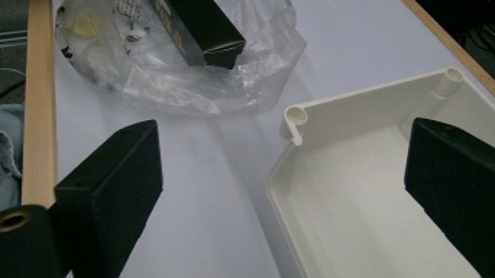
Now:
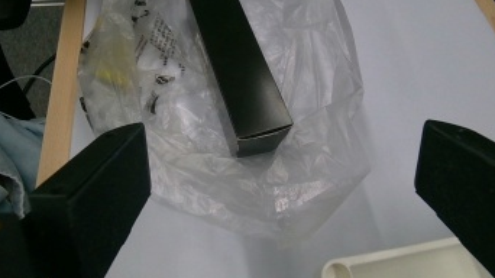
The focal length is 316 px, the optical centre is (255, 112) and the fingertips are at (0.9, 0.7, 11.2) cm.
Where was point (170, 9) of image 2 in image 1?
out of view
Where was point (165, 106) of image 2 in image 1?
[138, 56]
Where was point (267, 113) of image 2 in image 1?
[225, 34]
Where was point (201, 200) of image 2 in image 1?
[181, 94]
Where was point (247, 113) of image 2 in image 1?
[209, 36]
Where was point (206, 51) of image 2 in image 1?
[168, 3]
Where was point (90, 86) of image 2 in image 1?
[71, 37]
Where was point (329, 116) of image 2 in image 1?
[272, 26]
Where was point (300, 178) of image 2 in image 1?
[258, 65]
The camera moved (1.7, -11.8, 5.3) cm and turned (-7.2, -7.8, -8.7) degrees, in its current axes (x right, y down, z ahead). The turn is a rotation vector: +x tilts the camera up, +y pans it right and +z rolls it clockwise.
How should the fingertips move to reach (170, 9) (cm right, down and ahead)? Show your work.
In image 1: out of view, so can't triangulate
Estimated depth ≈ 33.4 cm
Right of the camera ≈ -9.1 cm
Down from the camera ≈ -11.0 cm
From the fingertips = (right, down, depth) - fingertips = (-9.1, -11.0, 33.4) - (0.9, 0.7, 11.2) = (-10.0, -11.7, 22.2) cm
Between the fingers? no
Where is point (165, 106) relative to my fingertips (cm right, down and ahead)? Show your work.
In image 1: (138, 56)
Lens distortion: small
Without the rotation = (138, 56) rotated by (7.2, 7.8, 8.7) degrees = (194, 3)
Disparity in y = 3 - 106 = -103 px
Pixels from centre = 3 - 112 = -109 px
Depth = (focal length · move down - pixels from centre · move ahead) / disparity = (316 · (-11.8) - (-109) · 5.3) / (-103) = (-3728.8 - (-577.7)) / (-103) = -3151.1 / (-103) = 30.6 cm
Right of the camera = (x - centre x) · depth / focal length = (165 - 255) · 30.6 / 316 = -8.7 cm
Down from the camera = (y - centre y) · depth / focal length = (106 - 112) · 30.6 / 316 = -0.6 cm
From the fingertips = (right, down, depth) - fingertips = (-8.7, -0.6, 30.6) - (0.9, 0.7, 11.2) = (-9.6, -1.3, 19.4) cm
Between the fingers? no
